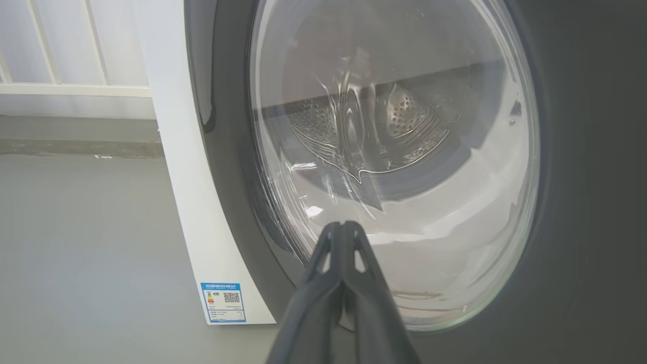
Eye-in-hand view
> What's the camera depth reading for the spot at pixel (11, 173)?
110.0 cm
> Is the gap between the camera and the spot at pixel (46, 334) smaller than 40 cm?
no
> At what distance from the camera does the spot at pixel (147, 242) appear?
83.9 cm
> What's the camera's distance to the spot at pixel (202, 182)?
45.9 cm
